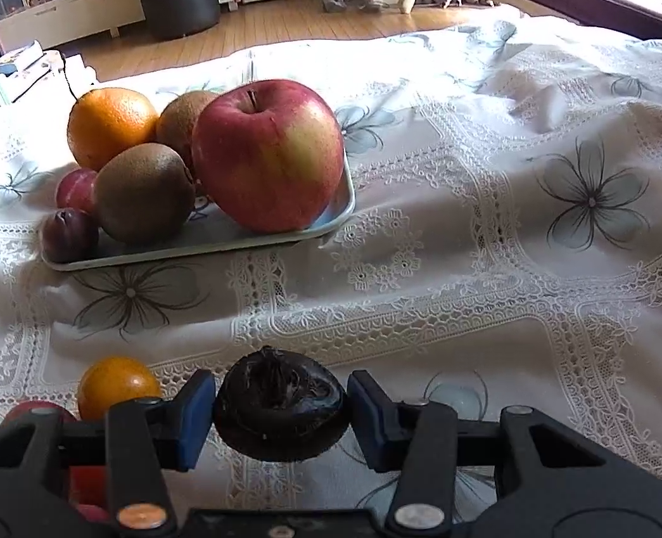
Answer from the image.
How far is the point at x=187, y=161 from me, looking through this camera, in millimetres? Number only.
277
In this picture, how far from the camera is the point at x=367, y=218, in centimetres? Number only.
24.4
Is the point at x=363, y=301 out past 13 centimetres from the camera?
yes
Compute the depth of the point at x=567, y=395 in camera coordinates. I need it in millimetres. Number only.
176
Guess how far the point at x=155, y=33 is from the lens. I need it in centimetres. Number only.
205.4
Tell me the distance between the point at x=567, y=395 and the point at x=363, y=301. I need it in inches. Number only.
4.1
